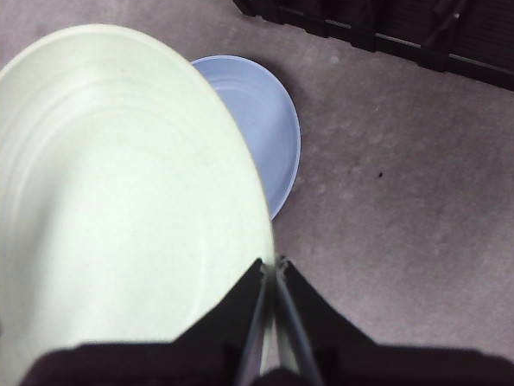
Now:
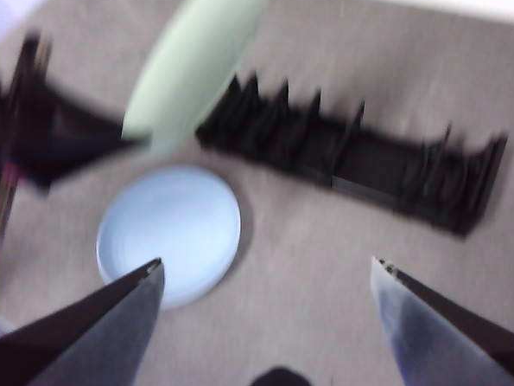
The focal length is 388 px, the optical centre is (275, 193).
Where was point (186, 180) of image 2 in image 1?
[224, 73]
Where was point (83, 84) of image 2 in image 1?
out of view
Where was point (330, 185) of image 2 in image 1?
[444, 64]
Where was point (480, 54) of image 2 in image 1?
out of view
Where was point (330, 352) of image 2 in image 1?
[435, 321]
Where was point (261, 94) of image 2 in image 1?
out of view
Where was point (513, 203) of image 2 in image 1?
out of view
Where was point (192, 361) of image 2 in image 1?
hidden
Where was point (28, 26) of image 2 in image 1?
out of view
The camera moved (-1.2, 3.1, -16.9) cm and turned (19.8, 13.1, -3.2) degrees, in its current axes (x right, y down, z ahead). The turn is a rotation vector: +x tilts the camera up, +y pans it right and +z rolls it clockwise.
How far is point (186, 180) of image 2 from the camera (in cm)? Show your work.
Same point in image 1: (224, 73)
Lens distortion: small
Without the rotation = (224, 73) rotated by (-19.8, -13.1, 3.2) degrees = (136, 203)
Shift in x = 136 - 186 = -50 px
Pixels from centre = 136 - 275 = -139 px
Depth = (focal length · move right - pixels from centre · move ahead) / shift = (388 · (-1.2) - (-139) · (-16.9)) / (-50) = (-465.6 - 2349.1) / (-50) = -2814.7 / (-50) = 56.3 cm
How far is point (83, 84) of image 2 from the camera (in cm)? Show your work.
Same point in image 1: out of view, so can't triangulate
Depth ≈ 71.1 cm
